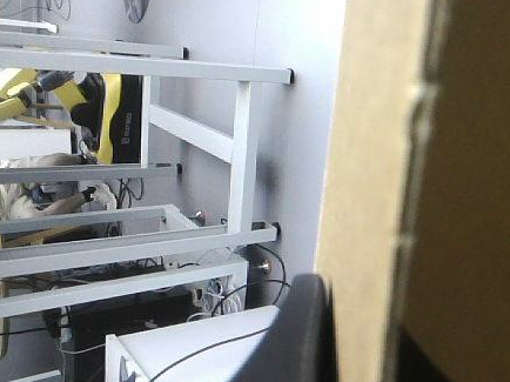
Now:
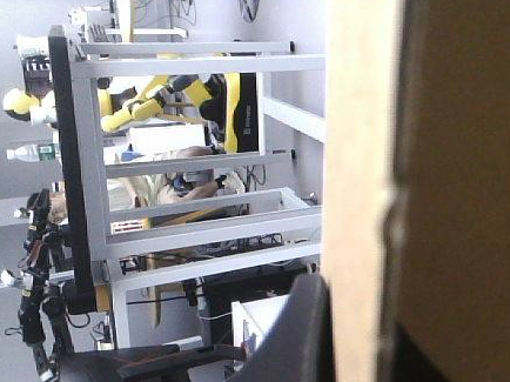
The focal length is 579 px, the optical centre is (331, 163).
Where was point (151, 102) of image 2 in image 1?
[13, 101]
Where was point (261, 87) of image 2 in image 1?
[148, 92]
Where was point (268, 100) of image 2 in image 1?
[155, 107]
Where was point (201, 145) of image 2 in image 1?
[67, 152]
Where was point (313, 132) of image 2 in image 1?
[207, 145]
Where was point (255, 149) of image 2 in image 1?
[135, 161]
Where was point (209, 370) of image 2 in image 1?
out of view
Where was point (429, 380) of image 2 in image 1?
on the gripper
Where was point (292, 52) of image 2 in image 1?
[185, 58]
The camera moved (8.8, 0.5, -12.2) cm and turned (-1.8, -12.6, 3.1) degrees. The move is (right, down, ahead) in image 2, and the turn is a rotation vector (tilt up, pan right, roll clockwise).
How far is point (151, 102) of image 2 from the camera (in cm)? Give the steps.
In image 1: (13, 101)
Lens distortion: small
With the camera's turn undone = (13, 101) rotated by (1.8, 12.6, -3.1) degrees = (159, 101)
Shift in x = 159 - 151 = 8 px, too small to triangulate
Estimated depth ~ 292.4 cm
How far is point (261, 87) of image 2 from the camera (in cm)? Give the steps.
In image 1: (148, 92)
Lens distortion: small
With the camera's turn undone = (148, 92) rotated by (1.8, 12.6, -3.1) degrees = (277, 83)
Shift in x = 277 - 261 = 16 px
Pixels from centre = 277 - 331 = -54 px
Depth = (focal length * move right - pixels from centre * move ahead) / shift = (579 * 8.8 - (-54) * (-12.2)) / 16 = (5095.2 - 658.8) / 16 = 4436.4 / 16 = 277.3 cm
